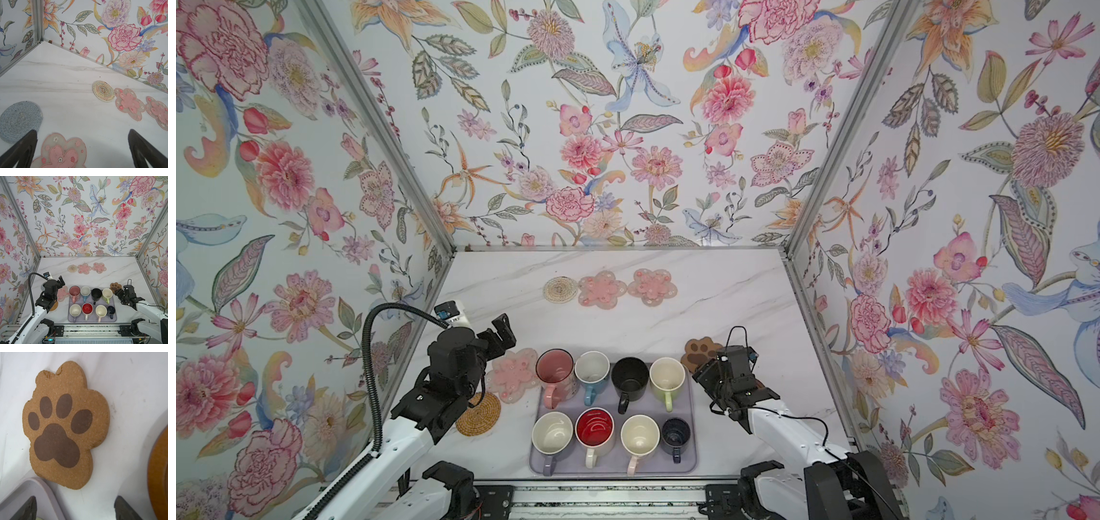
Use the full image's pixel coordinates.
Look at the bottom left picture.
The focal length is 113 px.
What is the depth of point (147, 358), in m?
0.081
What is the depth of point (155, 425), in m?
0.081
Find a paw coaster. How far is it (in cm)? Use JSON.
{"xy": [65, 426], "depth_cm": 11.8}
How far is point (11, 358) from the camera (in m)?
0.171
